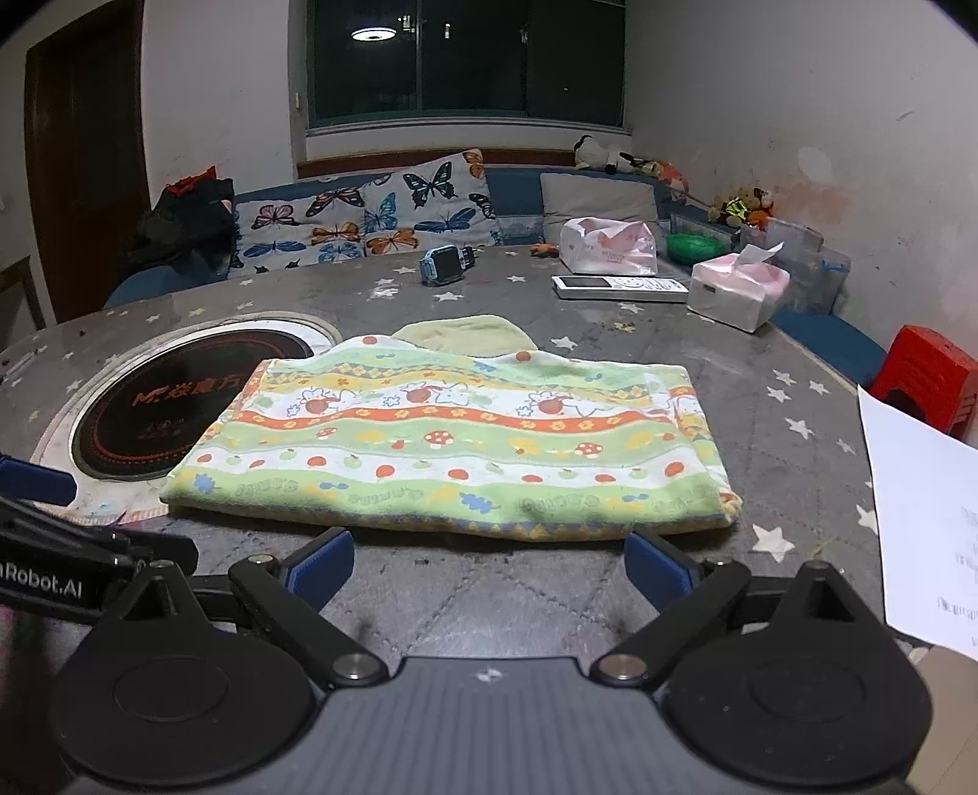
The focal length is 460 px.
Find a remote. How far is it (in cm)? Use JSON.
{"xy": [618, 288], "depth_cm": 46.5}
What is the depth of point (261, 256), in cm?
160.1
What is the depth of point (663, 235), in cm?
201.2
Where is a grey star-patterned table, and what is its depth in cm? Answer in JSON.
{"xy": [764, 367], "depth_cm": 35.2}
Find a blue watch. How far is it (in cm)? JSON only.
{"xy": [444, 260], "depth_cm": 49.5}
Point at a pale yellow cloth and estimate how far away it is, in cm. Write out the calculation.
Pixel: (465, 334)
Edge pixels: (393, 336), (529, 336)
Size in the image = 529 − 393 = 136 px
Real size ≈ 10.8 cm
Distance = focal length × real size ÷ size in the image = 460 × 10.8 ÷ 136 = 36.5 cm
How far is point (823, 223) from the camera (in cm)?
134.6
